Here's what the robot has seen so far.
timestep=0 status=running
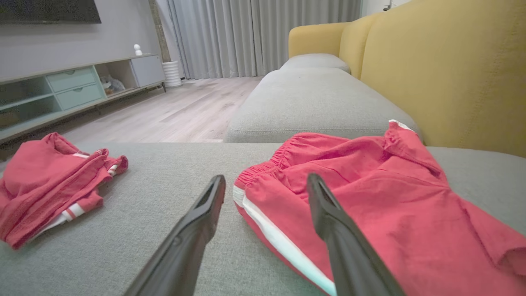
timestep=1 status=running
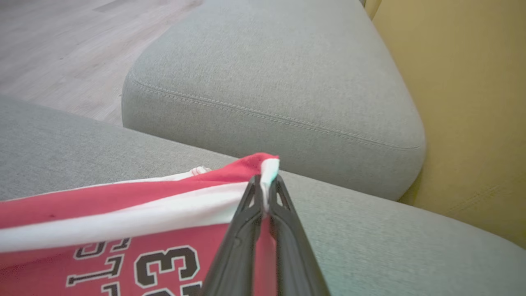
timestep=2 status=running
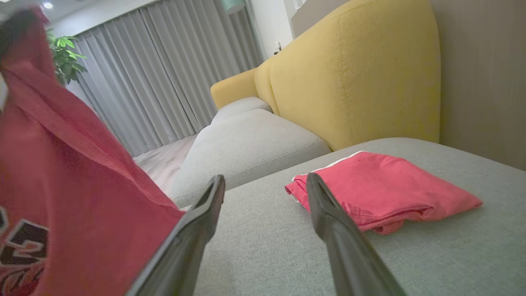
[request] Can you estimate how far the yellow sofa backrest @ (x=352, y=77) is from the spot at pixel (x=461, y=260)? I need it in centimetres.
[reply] ~45.8cm
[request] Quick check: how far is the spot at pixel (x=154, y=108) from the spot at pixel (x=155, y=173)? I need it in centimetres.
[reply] ~177.1cm
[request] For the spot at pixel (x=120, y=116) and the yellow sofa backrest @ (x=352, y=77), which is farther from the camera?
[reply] The spot at pixel (x=120, y=116)
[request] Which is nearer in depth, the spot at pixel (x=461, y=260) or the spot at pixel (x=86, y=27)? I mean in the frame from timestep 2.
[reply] The spot at pixel (x=461, y=260)
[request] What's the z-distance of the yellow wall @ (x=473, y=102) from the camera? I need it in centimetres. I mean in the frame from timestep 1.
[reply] ~31.3cm
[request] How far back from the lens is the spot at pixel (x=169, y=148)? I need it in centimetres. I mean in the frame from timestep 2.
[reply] ~320.1cm
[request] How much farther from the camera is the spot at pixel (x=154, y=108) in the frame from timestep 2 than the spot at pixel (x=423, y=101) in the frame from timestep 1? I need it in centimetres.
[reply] 300.1cm
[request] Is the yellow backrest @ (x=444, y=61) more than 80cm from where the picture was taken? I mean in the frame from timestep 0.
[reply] No
